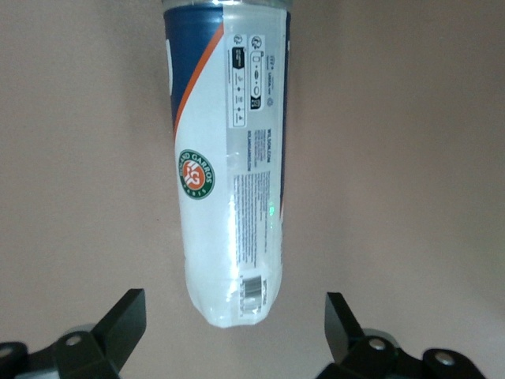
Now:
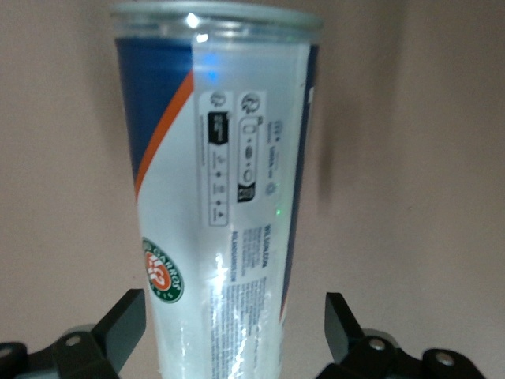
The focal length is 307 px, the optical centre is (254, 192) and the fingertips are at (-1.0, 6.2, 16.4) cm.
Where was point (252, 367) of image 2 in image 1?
[263, 251]
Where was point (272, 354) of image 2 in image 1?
[276, 247]
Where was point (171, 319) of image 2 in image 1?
[204, 212]
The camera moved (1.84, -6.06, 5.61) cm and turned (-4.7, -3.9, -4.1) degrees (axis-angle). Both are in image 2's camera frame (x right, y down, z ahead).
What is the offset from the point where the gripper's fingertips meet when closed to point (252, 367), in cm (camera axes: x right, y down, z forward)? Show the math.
In image 1: (263, 251)
Lens distortion: small
With the camera's turn undone = (263, 251) rotated by (4.7, 3.9, 4.1) degrees = (280, 227)
Parallax in y = 227 − 367 = -140 px
Pixels from centre = 227 − 192 = 35 px
Depth = (focal length × move down − pixels from centre × move ahead) ÷ parallax = (307 × (-6.06) − 35 × 5.61) ÷ (-140) = (-1860.42 − 196.35) ÷ (-140) = -2056.77 ÷ (-140) = 14.7 cm
Right of the camera = (x − centre x) × depth ÷ focal length = (252 − 254) × 14.7 ÷ 307 = -0.1 cm
Down from the camera = (y − centre y) × depth ÷ focal length = (367 − 192) × 14.7 ÷ 307 = 8.4 cm
From the fingertips = (right, down, depth) − fingertips = (-0.1, 8.4, 14.7) − (-1.0, 6.2, 16.4) = (0.9, 2.2, -1.7) cm
If I closed now, would that point be between the fingertips? no
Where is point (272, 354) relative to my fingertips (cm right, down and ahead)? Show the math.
In image 1: (276, 247)
Lens distortion: small
With the camera's turn undone = (276, 247) rotated by (4.7, 3.9, 4.1) degrees = (294, 224)
Parallax in y = 224 − 354 = -130 px
Pixels from centre = 224 − 192 = 32 px
Depth = (focal length × move down − pixels from centre × move ahead) ÷ parallax = (307 × (-6.06) − 32 × 5.61) ÷ (-130) = (-1860.42 − 179.52) ÷ (-130) = -2039.94 ÷ (-130) = 15.7 cm
Right of the camera = (x − centre x) × depth ÷ focal length = (272 − 254) × 15.7 ÷ 307 = 0.9 cm
Down from the camera = (y − centre y) × depth ÷ focal length = (354 − 192) × 15.7 ÷ 307 = 8.3 cm
From the fingertips = (right, down, depth) − fingertips = (0.9, 8.3, 15.7) − (-1.0, 6.2, 16.4) = (1.9, 2.1, -0.7) cm
If I closed now, would that point be between the fingertips? no
